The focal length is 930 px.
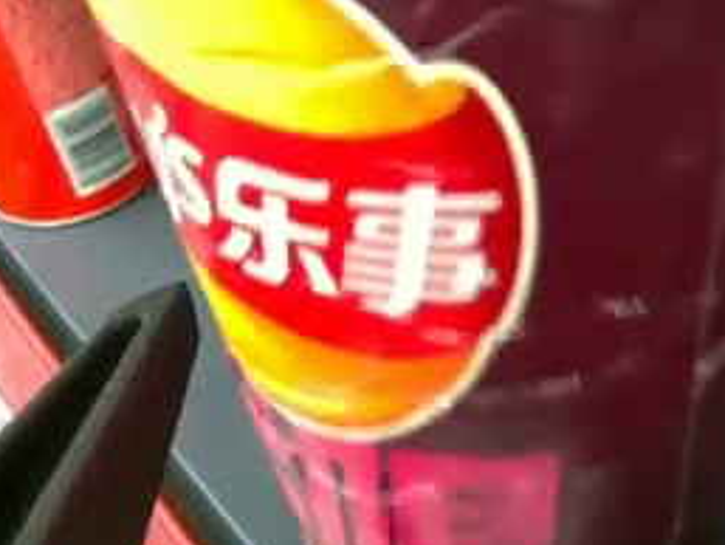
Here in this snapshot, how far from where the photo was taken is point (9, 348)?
1.094 ft

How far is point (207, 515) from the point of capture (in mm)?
244

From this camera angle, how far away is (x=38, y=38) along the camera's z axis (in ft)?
1.03

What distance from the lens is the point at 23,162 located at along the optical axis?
1.110 ft

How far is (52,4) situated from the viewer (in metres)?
0.31

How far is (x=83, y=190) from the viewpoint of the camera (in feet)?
1.15

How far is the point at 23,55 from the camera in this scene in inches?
12.40
